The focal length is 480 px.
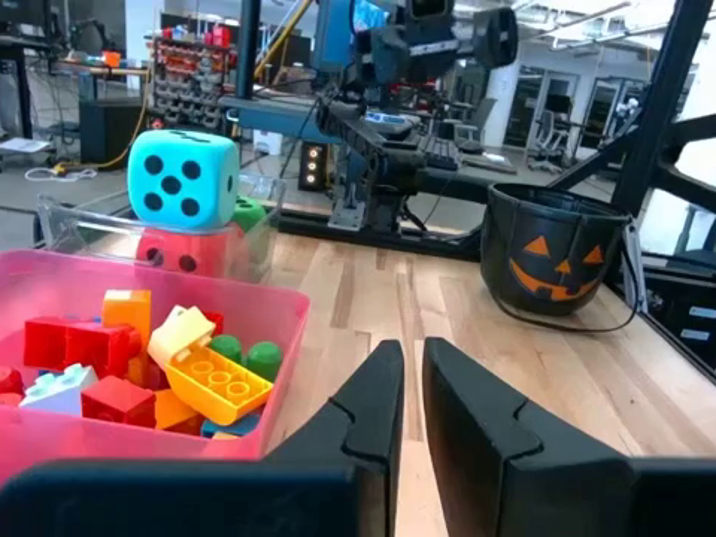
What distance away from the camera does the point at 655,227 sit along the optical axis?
3303mm

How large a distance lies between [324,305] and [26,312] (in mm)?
276

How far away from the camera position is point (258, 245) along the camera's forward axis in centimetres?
53.3

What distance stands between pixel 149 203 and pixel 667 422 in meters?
0.497

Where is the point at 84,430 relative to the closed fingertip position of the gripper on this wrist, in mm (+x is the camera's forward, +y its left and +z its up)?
(125, 145, -58)

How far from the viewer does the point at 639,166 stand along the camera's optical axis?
27.32 inches

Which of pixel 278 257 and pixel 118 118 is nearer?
pixel 278 257

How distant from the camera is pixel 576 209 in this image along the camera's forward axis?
65.9 centimetres

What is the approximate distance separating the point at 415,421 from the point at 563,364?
7.94 inches

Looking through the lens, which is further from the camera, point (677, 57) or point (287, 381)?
point (677, 57)

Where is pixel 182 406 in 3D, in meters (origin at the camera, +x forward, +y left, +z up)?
(0.296, 0.107, -0.084)

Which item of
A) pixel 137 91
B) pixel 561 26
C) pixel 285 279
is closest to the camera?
pixel 285 279

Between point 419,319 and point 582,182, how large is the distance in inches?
15.43

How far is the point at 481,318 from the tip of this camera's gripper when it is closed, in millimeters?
475

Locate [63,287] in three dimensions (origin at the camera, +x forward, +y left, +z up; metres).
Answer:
(0.407, 0.246, -0.016)

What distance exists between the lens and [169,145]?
1.371 feet

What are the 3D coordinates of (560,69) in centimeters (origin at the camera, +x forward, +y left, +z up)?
(446.5, -189.5, 186.6)

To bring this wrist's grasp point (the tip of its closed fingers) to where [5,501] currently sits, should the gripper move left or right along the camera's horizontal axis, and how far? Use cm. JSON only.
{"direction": "left", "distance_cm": 4.0}

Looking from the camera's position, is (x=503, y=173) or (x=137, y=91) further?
(x=137, y=91)

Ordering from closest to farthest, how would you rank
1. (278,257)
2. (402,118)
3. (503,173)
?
1. (278,257)
2. (402,118)
3. (503,173)

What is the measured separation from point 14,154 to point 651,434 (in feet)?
17.451

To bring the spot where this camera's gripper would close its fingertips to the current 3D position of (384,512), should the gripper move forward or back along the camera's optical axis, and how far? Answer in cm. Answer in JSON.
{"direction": "back", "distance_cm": 4.9}

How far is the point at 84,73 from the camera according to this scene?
449.4 cm

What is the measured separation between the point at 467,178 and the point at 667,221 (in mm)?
2739

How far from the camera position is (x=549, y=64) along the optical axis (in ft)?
14.671

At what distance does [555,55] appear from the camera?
442.9 centimetres

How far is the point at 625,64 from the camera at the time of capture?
4361mm
